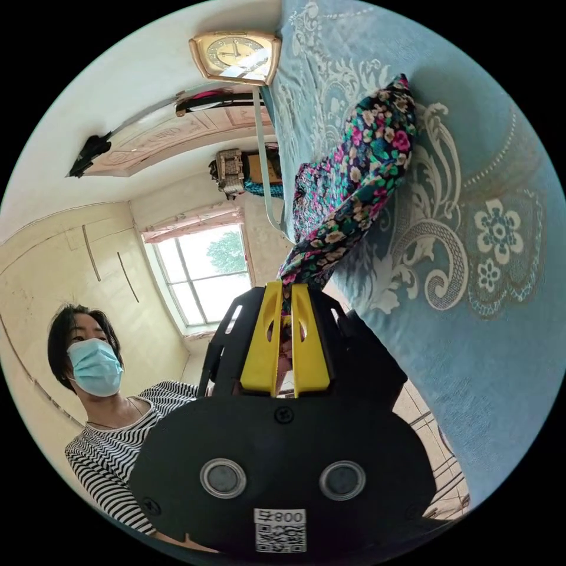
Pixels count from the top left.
I'm trying to tell which is farther from the camera, pixel (x=371, y=323) or pixel (x=401, y=308).
Pixel (x=371, y=323) sits farther back.
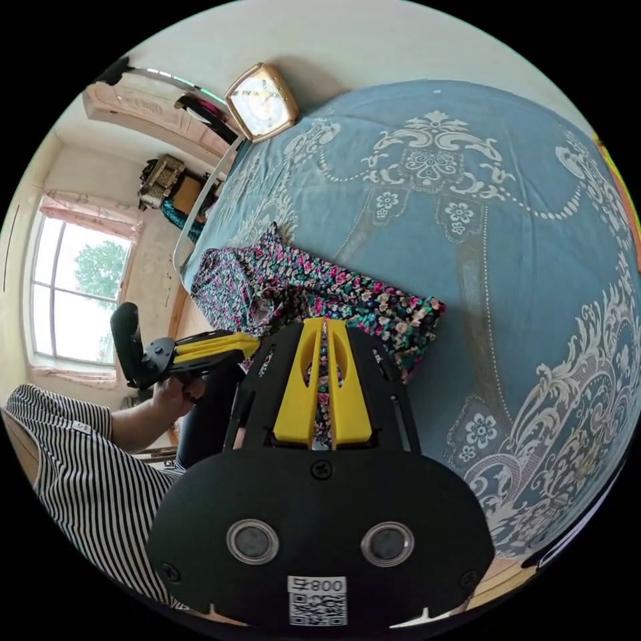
I'm trying to tell which is farther from the camera, pixel (x=171, y=224) or pixel (x=433, y=209).
Pixel (x=171, y=224) sits farther back.
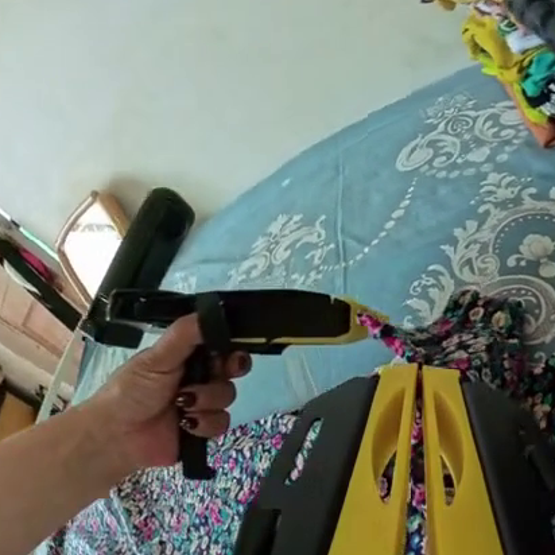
I'm trying to tell which is farther from the camera, pixel (x=542, y=173) or pixel (x=297, y=100).
Pixel (x=297, y=100) sits farther back.
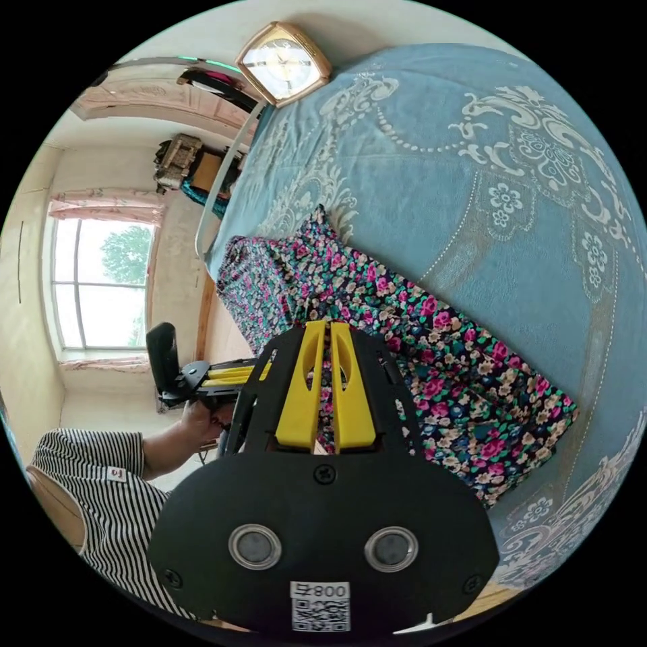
I'm trying to tell which is farther from the camera, pixel (x=358, y=198) or pixel (x=164, y=285).
Pixel (x=164, y=285) sits farther back.
